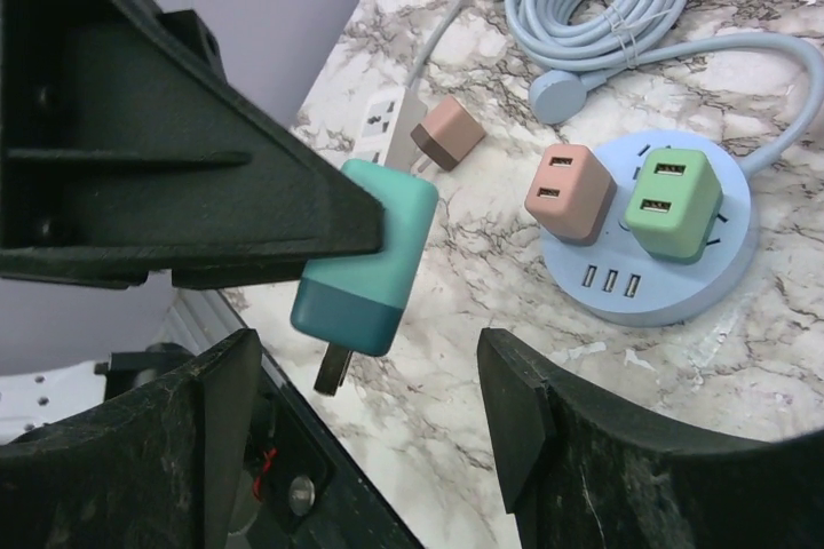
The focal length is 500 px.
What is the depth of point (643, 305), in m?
0.254
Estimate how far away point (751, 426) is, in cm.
23.3
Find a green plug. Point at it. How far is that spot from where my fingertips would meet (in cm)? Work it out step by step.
Where the fingertips would meet: at (369, 339), depth: about 14.9 cm
Green plug: at (676, 195), depth: about 21.5 cm
Forward = object depth - fingertip depth = 21.5 - 14.9 = 6.6 cm
Right of the fingertips: about 13.1 cm
Down from the fingertips: about -5.4 cm
Total distance = sqrt(forward^2 + right^2 + down^2) = sqrt(6.6^2 + 13.1^2 + (-5.4)^2) = 15.6 cm
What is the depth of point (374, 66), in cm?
53.2
